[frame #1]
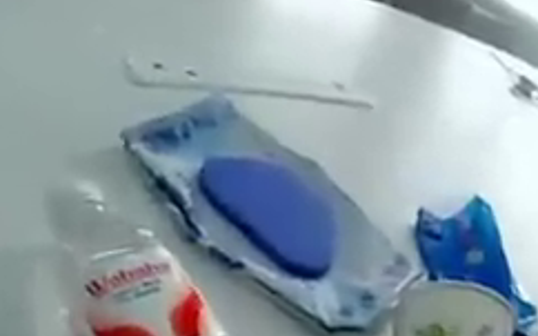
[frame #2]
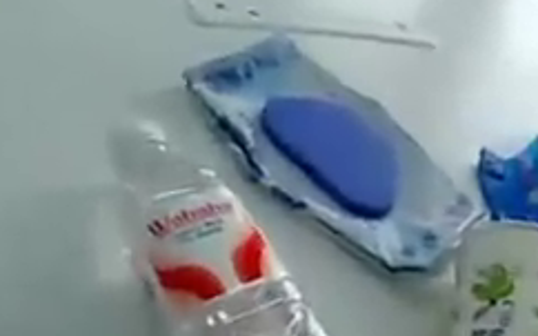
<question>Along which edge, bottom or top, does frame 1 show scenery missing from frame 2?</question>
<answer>top</answer>
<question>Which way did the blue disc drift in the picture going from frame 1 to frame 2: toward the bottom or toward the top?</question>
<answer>toward the top</answer>
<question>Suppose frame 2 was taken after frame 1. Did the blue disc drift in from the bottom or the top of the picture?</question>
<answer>the bottom</answer>
